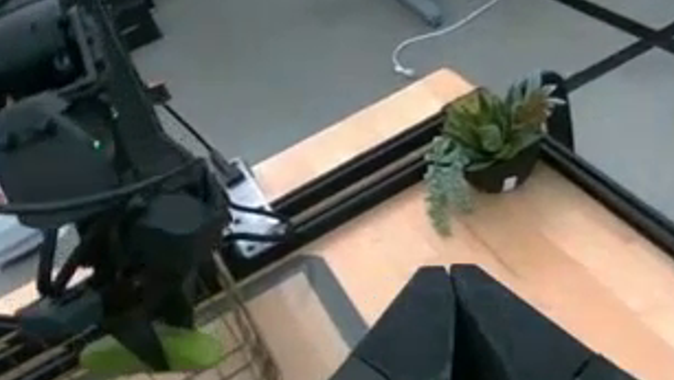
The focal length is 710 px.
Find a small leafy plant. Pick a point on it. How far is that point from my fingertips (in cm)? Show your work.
Where the fingertips would meet: at (444, 291), depth ≈ 10.9 cm
Small leafy plant: at (492, 126), depth ≈ 68.6 cm
Forward = object depth − fingertip depth = 68.6 − 10.9 = 57.7 cm
Right of the fingertips ≈ 10.3 cm
Down from the fingertips ≈ -6.1 cm
Total distance = √(forward² + right² + down²) = √(57.7² + 10.3² + (-6.1)²) = 58.9 cm
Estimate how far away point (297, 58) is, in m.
2.932
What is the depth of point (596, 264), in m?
0.640
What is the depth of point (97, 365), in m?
0.554
